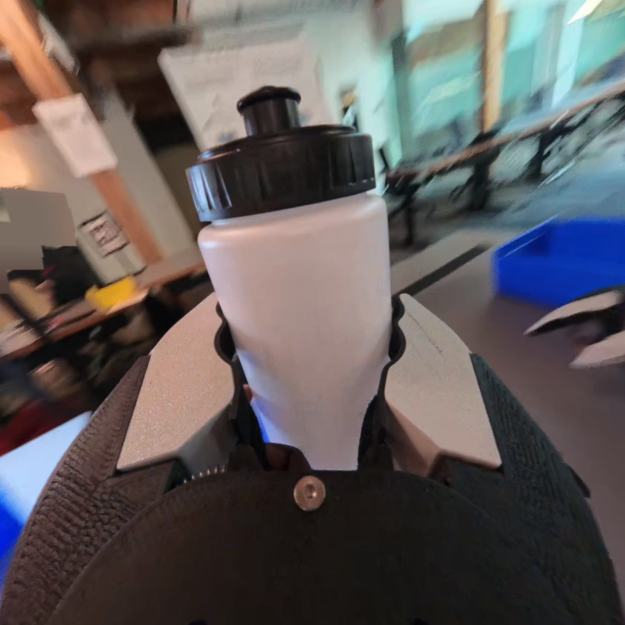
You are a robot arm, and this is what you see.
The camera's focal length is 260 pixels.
> hey which is further back, point 100,228 or the black ribbed lid @ 280,169
Point 100,228.
> Length of the straight line joining the black ribbed lid @ 280,169 and point 488,144?
~313.1 cm.
> Distance of the white bottle @ 301,287 relative to point 137,97?
~703.4 cm.
> Distance of the white bottle @ 301,287 from the lens?
~8.1 cm.
